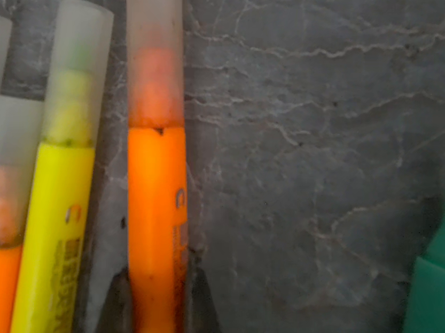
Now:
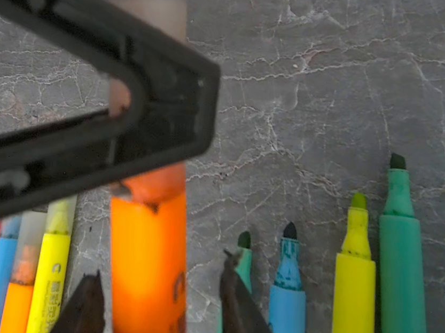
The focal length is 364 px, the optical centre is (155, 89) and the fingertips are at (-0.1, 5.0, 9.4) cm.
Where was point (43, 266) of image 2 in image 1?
[40, 210]
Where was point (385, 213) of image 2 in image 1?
out of view
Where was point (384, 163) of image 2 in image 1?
out of view
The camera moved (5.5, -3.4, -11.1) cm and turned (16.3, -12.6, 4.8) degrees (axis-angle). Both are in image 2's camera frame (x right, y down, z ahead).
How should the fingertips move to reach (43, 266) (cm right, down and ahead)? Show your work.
Match in image 1: (40, 210)
Lens distortion: small
With the camera's turn undone = (40, 210) rotated by (-16.3, 12.6, -4.8) degrees = (129, 339)
Shift in x = 129 − 43 = 86 px
Pixels from centre = 129 − 155 = -26 px
Depth = (focal length × move right − pixels from centre × move ahead) ÷ shift = (364 × 5.5 − (-26) × (-11.1)) ÷ 86 = (2002 − 288.6) ÷ 86 = 1713.4 ÷ 86 = 19.9 cm
Right of the camera ≈ -6.2 cm
Down from the camera ≈ 9.1 cm
From the fingertips = (right, down, depth) − fingertips = (-6.2, 9.1, 19.9) − (-0.1, 5.0, 9.4) = (-6.1, 4.1, 10.5) cm
Between the fingers? no
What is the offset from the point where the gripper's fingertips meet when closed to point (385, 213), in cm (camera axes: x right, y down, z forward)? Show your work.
Match in image 1: out of view, so can't triangulate
Depth by eye ≈ 15.8 cm
Right of the camera ≈ 10.0 cm
Down from the camera ≈ 5.1 cm
From the fingertips = (right, down, depth) − fingertips = (10.0, 5.1, 15.8) − (-0.1, 5.0, 9.4) = (10.1, 0.1, 6.4) cm
Between the fingers? no
